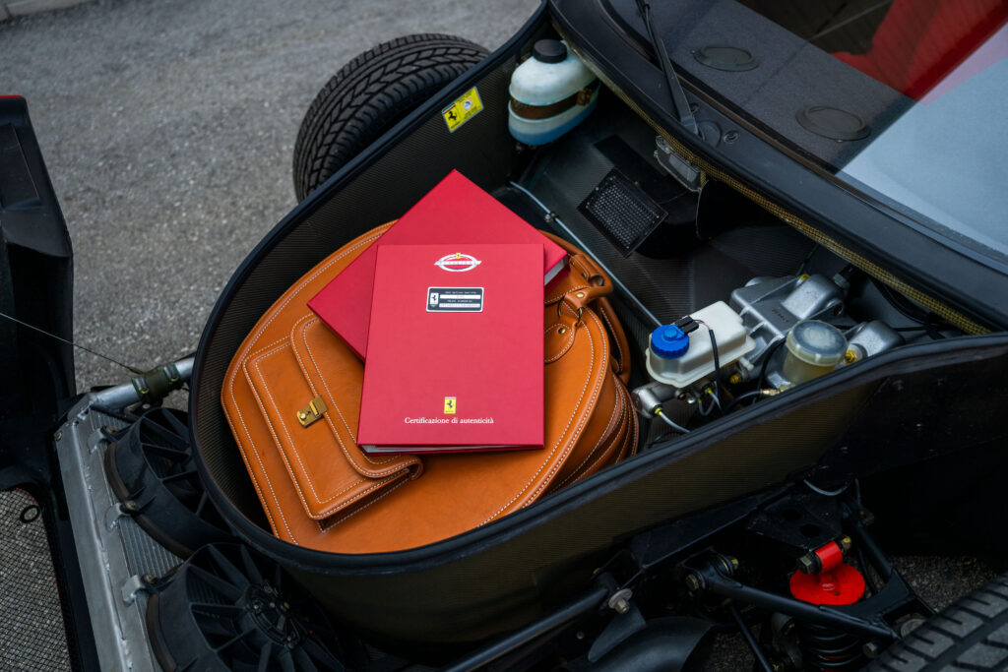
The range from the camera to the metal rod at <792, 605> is 145.4 cm.
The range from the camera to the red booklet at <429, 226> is 171.5 cm.
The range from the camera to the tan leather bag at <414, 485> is 152.7 cm.
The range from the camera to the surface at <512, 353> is 155.6 cm.
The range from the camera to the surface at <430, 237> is 170.2 cm.
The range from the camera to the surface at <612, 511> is 138.4 cm.
